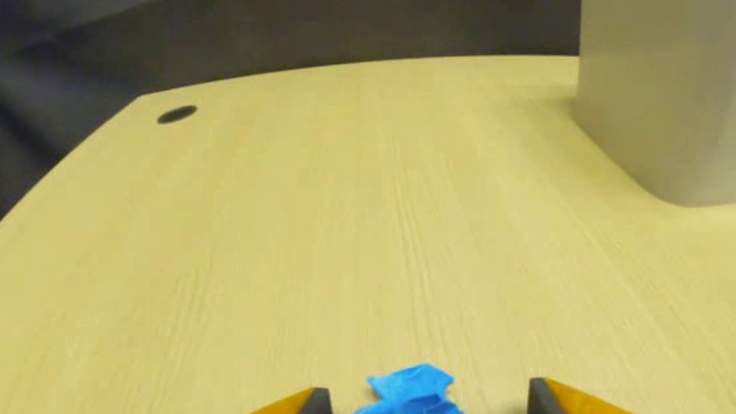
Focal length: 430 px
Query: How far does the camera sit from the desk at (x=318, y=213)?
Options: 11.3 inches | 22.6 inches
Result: 11.3 inches
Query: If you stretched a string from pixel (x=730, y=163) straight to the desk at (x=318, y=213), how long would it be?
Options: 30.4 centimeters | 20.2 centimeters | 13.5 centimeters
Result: 30.4 centimeters
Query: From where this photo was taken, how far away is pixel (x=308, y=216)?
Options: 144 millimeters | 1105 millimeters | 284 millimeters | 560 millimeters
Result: 284 millimeters
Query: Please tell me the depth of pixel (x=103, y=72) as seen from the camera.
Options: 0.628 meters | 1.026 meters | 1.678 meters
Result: 0.628 meters
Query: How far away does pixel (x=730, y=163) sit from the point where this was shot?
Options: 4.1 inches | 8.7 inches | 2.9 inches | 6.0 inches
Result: 8.7 inches
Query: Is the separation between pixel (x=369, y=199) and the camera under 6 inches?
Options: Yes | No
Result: No
